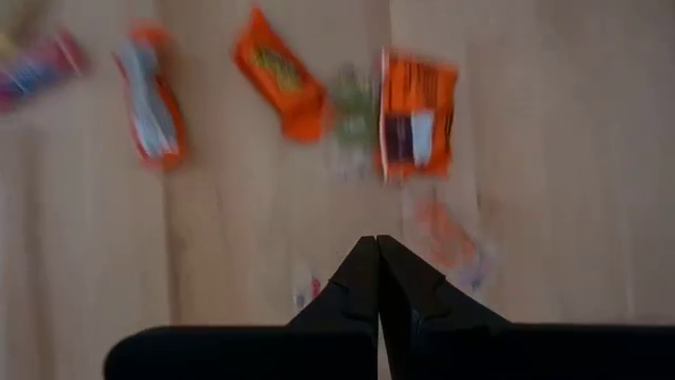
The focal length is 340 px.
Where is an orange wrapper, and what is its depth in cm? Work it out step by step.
Position in the image: (270, 67)
Endpoints: (247, 26), (320, 135)
Size in the image = sqrt((320 - 247)**2 + (135 - 26)**2) = 131 px
Actual size ~ 7.2 cm
Depth = focal length * actual size / size in the image = 340 * 7.2 / 131 = 18.7 cm
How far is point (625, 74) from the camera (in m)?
0.210
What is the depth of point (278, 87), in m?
0.186
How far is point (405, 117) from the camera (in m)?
0.185
